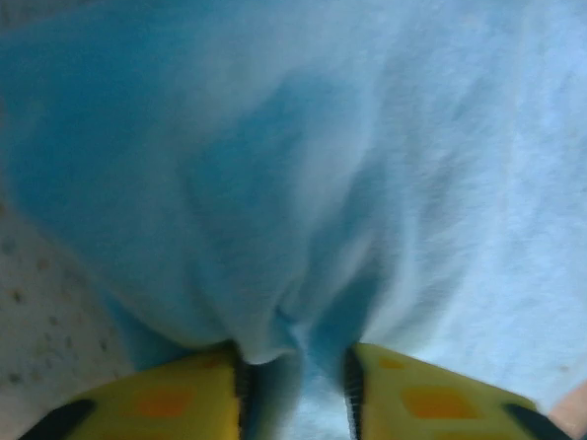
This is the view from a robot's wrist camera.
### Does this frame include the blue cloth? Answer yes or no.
Yes

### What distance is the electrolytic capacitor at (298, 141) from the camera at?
I can't see the electrolytic capacitor here.

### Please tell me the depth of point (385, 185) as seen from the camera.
Looking through the camera, point (385, 185) is about 0.091 m away.

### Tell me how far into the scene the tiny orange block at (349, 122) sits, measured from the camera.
I don't see the tiny orange block anywhere in the frame.

